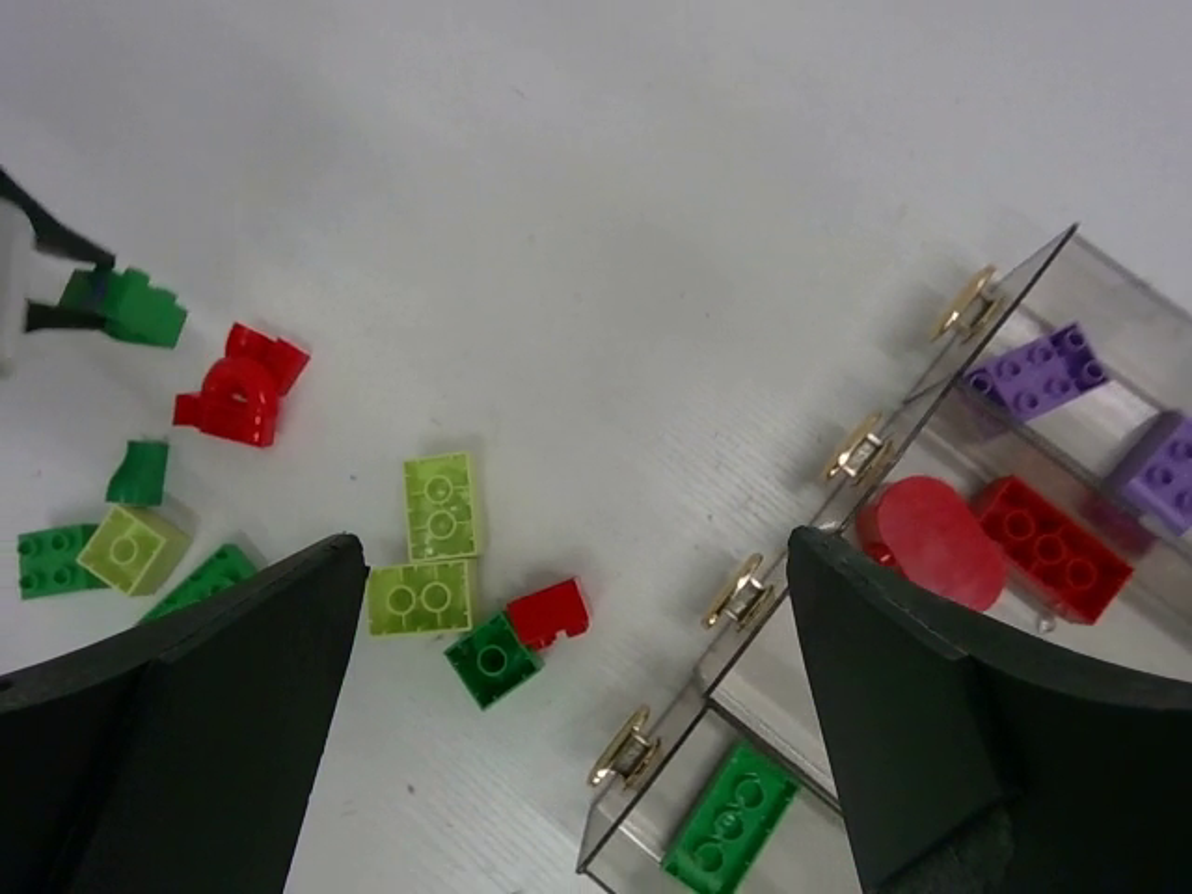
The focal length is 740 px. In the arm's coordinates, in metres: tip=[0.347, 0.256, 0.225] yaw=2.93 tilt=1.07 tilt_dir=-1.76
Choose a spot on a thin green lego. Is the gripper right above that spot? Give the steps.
Thin green lego: at (429, 596)
Where the gripper would land: (610, 574)
Error right in the image ≈ -0.081 m
Error up in the image ≈ -0.010 m
Image right, in the arm's axes = (cos(yaw), sin(yaw)) = (cos(2.93), sin(2.93)) = (-0.978, 0.210)
Image up, in the arm's axes = (-sin(yaw), cos(yaw)) = (-0.210, -0.978)
Move = error right · image right + error up · image up = -0.081 · (-0.978, 0.210) + (-0.010) · (-0.210, -0.978) = (0.081, -0.007) m
Goal = tip + move = (0.347, 0.256) + (0.081, -0.007) = (0.428, 0.249) m
Length of the move = √(0.081² + (-0.007)²) = 0.081 m
Lined up (within 0.02 m)? 0.081 ≥ 0.02, so no
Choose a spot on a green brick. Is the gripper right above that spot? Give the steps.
Green brick: at (734, 818)
Where the gripper would land: (610, 574)
Error right in the image ≈ 0.053 m
Error up in the image ≈ -0.106 m
Image right, in the arm's axes = (cos(yaw), sin(yaw)) = (cos(2.93), sin(2.93)) = (-0.978, 0.210)
Image up, in the arm's axes = (-sin(yaw), cos(yaw)) = (-0.210, -0.978)
Move = error right · image right + error up · image up = 0.053 · (-0.978, 0.210) + (-0.106) · (-0.210, -0.978) = (-0.030, 0.115) m
Goal = tip + move = (0.347, 0.256) + (-0.030, 0.115) = (0.317, 0.371) m
Length of the move = √((-0.030)² + 0.115²) = 0.119 m
Lined up (within 0.02 m)? 0.119 ≥ 0.02, so no
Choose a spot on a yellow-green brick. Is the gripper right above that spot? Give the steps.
Yellow-green brick: at (135, 550)
Where the gripper would land: (610, 574)
Error right in the image ≈ -0.220 m
Error up in the image ≈ 0.012 m
Image right, in the arm's axes = (cos(yaw), sin(yaw)) = (cos(2.93), sin(2.93)) = (-0.978, 0.210)
Image up, in the arm's axes = (-sin(yaw), cos(yaw)) = (-0.210, -0.978)
Move = error right · image right + error up · image up = -0.220 · (-0.978, 0.210) + 0.012 · (-0.210, -0.978) = (0.213, -0.058) m
Goal = tip + move = (0.347, 0.256) + (0.213, -0.058) = (0.560, 0.198) m
Length of the move = √(0.213² + (-0.058)²) = 0.221 m
Lined up (within 0.02 m)? 0.221 ≥ 0.02, so no
